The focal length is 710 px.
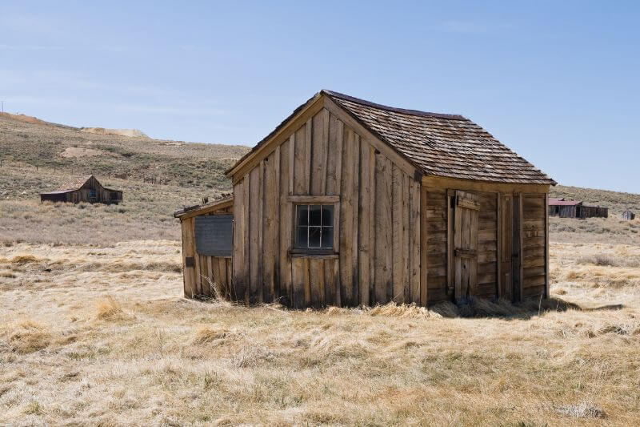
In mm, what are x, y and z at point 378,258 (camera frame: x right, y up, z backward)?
(1048, -799, -12625)

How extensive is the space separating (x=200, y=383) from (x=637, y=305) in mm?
9386

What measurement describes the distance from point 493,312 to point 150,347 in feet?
20.6

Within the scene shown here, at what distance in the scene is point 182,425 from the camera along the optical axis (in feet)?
20.8

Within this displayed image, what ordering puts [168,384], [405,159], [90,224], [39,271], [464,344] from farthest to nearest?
1. [90,224]
2. [39,271]
3. [405,159]
4. [464,344]
5. [168,384]

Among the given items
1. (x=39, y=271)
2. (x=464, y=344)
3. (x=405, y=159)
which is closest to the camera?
(x=464, y=344)

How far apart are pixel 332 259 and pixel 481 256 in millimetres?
3008

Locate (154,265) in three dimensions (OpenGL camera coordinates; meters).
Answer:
(-4.83, -1.51, -20.61)

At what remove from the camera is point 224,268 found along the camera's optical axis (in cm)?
1458

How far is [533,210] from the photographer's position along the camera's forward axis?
15.0 metres

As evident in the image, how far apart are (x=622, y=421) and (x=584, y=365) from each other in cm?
189

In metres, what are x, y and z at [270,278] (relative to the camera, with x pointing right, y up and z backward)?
(-0.96, -1.24, -13.60)

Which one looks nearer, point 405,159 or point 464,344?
point 464,344

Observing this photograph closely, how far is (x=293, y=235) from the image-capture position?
524 inches

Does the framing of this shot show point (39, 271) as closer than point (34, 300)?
No

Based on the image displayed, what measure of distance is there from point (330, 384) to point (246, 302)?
6418mm

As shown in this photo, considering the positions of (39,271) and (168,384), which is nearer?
(168,384)

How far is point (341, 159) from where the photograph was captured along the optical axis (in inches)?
511

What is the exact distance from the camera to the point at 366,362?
28.0 ft

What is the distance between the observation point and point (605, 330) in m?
9.75

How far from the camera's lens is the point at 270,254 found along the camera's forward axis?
13570 mm

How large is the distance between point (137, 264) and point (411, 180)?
35.8ft

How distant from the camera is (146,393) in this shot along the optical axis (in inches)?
285
